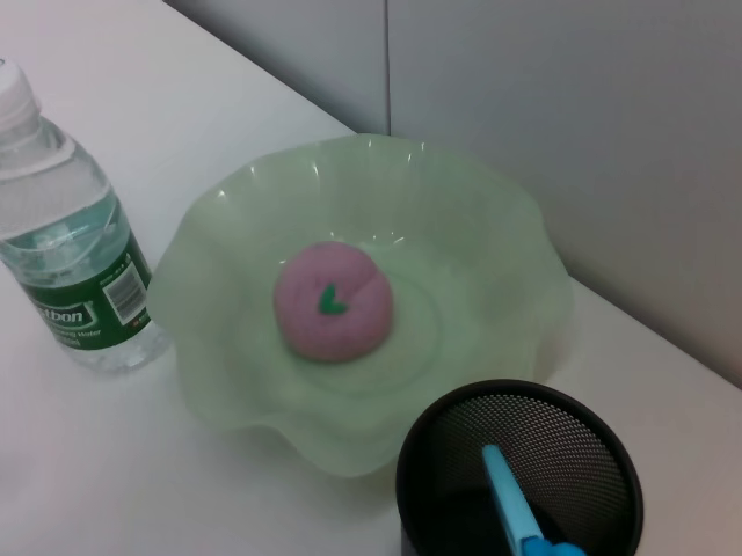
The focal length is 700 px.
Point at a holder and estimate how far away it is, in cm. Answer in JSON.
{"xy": [446, 451], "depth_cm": 28.9}
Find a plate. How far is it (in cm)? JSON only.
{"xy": [220, 265], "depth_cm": 40.1}
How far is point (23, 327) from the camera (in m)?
0.42
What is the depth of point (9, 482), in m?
0.36
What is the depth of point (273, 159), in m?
0.42
